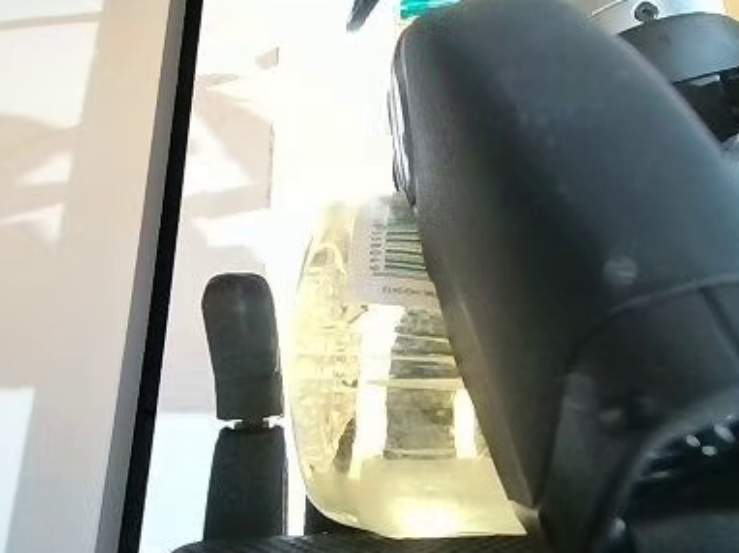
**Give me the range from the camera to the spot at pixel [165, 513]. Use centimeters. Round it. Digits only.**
22

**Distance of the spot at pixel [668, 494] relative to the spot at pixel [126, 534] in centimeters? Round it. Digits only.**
23

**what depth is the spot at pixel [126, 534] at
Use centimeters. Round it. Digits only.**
23

